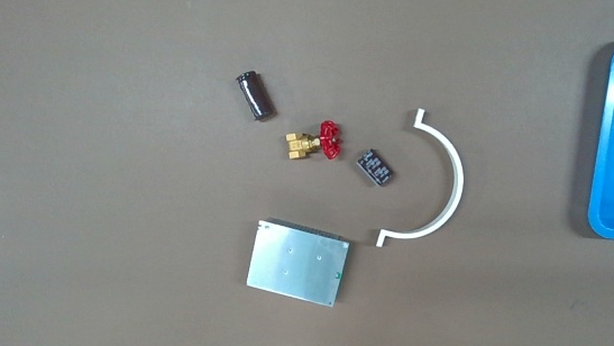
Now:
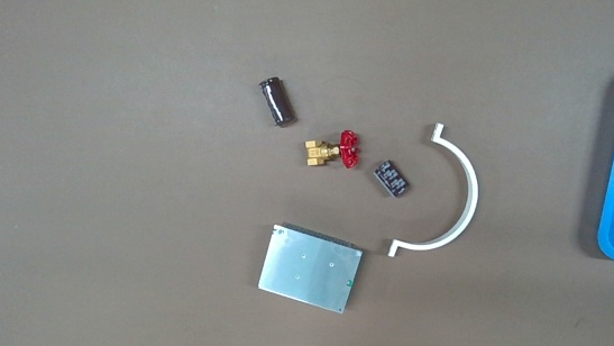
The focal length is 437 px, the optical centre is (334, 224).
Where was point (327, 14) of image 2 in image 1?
[300, 4]
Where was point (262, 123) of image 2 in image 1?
[241, 118]
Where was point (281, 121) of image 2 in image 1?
[260, 116]
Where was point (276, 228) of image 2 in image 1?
[261, 224]
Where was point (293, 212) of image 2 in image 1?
[278, 207]
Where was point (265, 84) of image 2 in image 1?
[242, 79]
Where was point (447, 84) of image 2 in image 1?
[426, 68]
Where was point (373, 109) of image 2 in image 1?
[352, 98]
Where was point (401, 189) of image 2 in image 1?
[385, 177]
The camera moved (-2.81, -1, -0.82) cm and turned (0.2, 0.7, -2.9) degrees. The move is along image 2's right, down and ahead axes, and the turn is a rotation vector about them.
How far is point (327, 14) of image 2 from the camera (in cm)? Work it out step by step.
In image 1: (300, 4)
Lens distortion: small
Corrected for the turn = (300, 4) rotated by (-0.2, -0.7, 2.9) degrees = (306, 4)
Parallax in x = 306 − 327 = -21 px
Pixels from centre = 306 − 334 = -28 px
Depth = (focal length × move right − pixels from centre × move ahead) / parallax = (437 × (-2.81) − (-28) × (-0.82)) / (-21) = (-1227.97 − 22.96) / (-21) = -1250.93 / (-21) = 59.6 cm
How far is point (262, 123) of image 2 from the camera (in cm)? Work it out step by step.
In image 1: (241, 118)
Lens distortion: small
Corrected for the turn = (241, 118) rotated by (-0.2, -0.7, 2.9) degrees = (241, 115)
Parallax in x = 241 − 262 = -21 px
Pixels from centre = 241 − 334 = -93 px
Depth = (focal length × move right − pixels from centre × move ahead) / parallax = (437 × (-2.81) − (-93) × (-0.82)) / (-21) = (-1227.97 − 76.26) / (-21) = -1304.23 / (-21) = 62.1 cm
